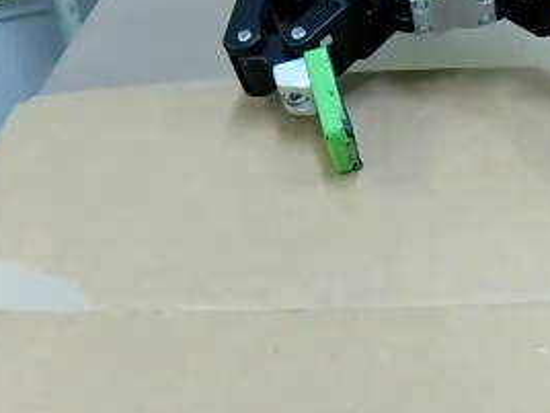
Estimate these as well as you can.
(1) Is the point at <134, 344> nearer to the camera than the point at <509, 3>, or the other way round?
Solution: point at <134, 344>
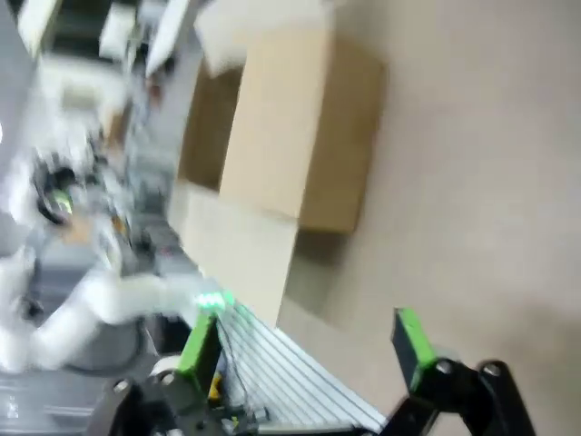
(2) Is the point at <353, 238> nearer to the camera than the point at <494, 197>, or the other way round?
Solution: point at <494, 197>
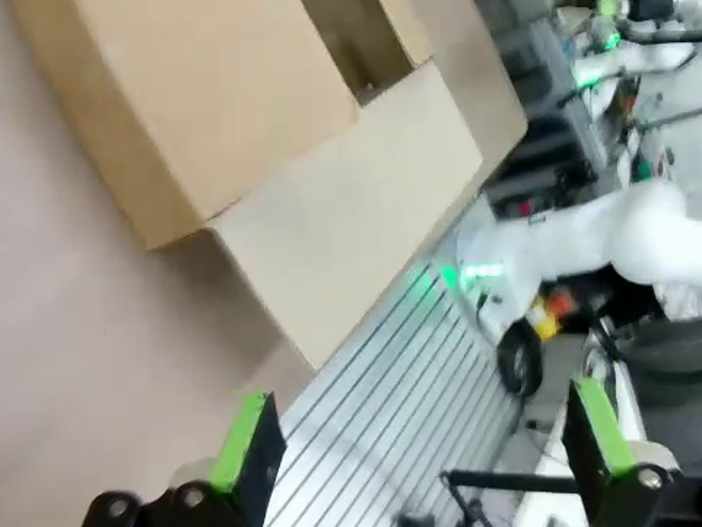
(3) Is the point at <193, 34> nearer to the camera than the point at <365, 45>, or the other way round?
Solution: point at <193, 34>
